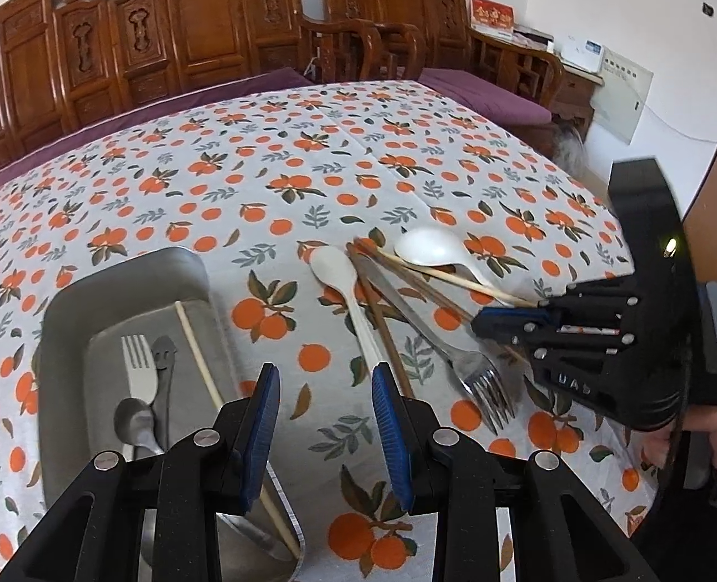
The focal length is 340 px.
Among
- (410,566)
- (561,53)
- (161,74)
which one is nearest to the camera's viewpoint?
(410,566)

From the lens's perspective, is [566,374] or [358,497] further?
[358,497]

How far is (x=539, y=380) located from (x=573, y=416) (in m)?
0.085

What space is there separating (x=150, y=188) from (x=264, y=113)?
24.9 centimetres

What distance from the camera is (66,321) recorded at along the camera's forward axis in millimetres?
172

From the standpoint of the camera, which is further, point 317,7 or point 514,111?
point 317,7

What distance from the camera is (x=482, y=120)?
544mm

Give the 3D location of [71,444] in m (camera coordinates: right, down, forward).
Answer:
(-0.166, 0.093, 0.132)

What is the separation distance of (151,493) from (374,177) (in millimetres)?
362

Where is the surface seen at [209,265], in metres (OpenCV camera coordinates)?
(-0.124, -0.021, 0.265)

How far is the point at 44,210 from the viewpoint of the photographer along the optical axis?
1.025ft

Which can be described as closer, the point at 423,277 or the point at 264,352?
the point at 264,352

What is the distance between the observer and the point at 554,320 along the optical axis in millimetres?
190

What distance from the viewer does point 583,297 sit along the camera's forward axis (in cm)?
18.6

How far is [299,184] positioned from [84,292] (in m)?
0.241

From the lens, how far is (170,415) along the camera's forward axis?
0.178m

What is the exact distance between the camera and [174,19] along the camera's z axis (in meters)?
0.773

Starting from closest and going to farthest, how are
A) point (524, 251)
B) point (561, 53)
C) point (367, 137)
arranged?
point (524, 251)
point (367, 137)
point (561, 53)

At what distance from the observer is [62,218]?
0.986 feet

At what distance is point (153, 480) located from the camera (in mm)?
62

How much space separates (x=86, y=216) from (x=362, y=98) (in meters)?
0.500

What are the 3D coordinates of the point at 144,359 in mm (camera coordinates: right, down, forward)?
(-136, 45, 185)

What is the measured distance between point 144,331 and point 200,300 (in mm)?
50
